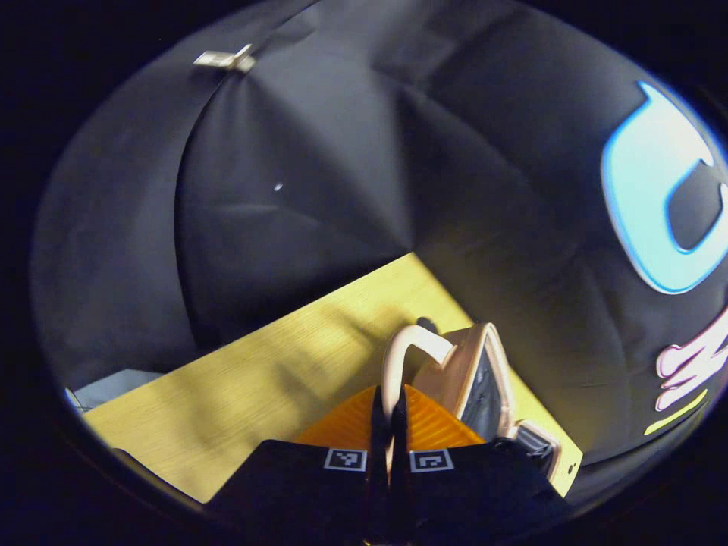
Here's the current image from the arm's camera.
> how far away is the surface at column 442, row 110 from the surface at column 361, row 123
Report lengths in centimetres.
Close to 12.7 cm.
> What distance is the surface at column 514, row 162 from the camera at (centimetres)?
It's roughly 24.3 cm from the lens.
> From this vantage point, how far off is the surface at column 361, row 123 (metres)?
0.315 m, roughly.
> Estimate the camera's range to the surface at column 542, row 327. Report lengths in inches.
Maybe 13.1 in.
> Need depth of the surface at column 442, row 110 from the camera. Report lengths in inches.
It's about 10.4 in away.
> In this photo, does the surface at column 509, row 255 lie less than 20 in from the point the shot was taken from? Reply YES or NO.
YES
